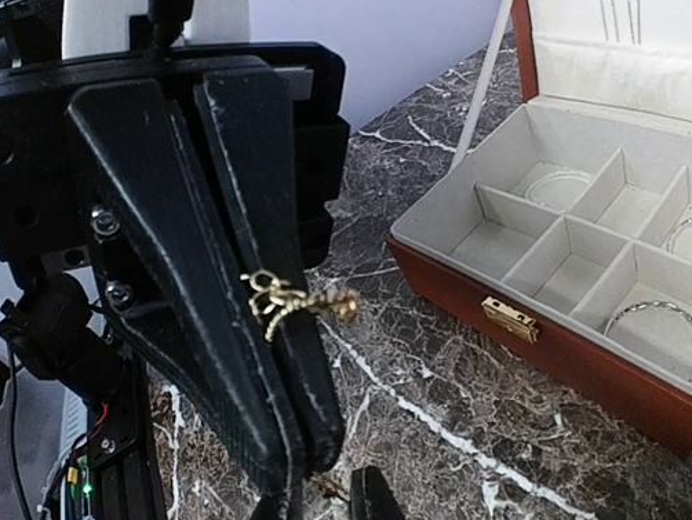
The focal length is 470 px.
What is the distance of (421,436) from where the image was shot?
10.61 inches

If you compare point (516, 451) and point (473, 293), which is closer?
point (516, 451)

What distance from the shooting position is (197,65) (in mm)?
96

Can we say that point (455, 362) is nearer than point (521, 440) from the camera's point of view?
No

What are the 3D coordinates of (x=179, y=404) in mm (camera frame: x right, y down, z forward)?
(-144, 127, 383)

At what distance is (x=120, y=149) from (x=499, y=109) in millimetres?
484

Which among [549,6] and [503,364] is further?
[549,6]

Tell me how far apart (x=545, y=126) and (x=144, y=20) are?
332mm

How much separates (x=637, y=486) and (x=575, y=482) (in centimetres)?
3.3

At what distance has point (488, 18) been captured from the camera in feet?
2.182

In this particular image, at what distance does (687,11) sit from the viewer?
0.716 ft

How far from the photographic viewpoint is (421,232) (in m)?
0.334

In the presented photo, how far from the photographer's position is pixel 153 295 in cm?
10.6

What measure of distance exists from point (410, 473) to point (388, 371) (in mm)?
79

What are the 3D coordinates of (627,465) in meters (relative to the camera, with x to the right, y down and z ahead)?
(0.145, 0.106, 0.198)

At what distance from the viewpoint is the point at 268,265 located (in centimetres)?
7.4

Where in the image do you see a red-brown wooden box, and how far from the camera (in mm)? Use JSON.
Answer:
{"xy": [545, 342], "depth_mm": 233}

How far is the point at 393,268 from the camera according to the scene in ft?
1.273

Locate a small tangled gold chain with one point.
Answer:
(297, 301)
